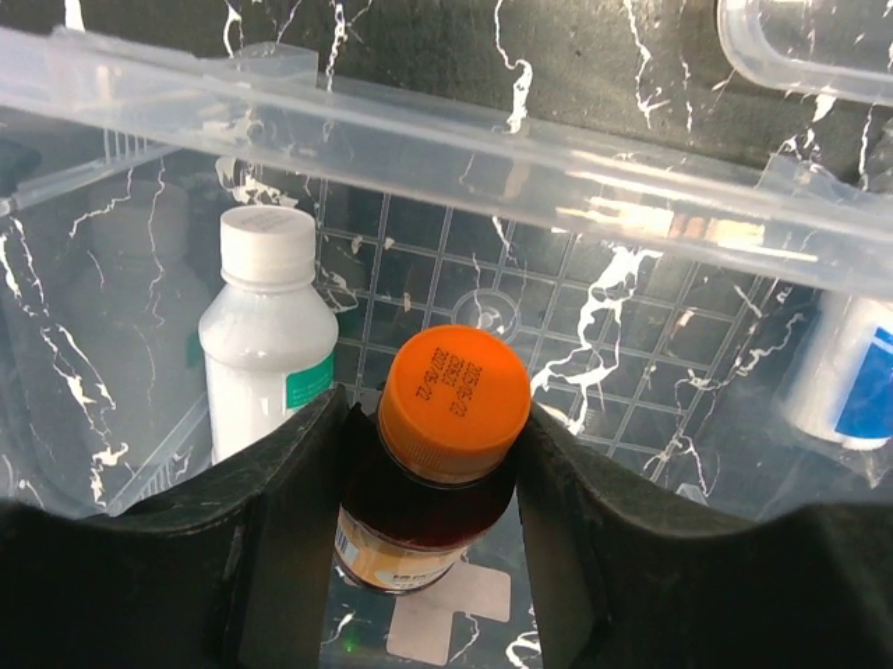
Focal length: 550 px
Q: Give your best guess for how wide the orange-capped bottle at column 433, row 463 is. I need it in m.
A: That'd be about 0.040 metres.
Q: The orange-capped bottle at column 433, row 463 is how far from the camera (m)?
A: Roughly 0.107 metres from the viewpoint.
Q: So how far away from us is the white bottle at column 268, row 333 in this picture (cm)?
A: Around 17.5 centimetres.
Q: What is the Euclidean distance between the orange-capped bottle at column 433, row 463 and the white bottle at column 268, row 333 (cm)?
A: ~9.0 centimetres
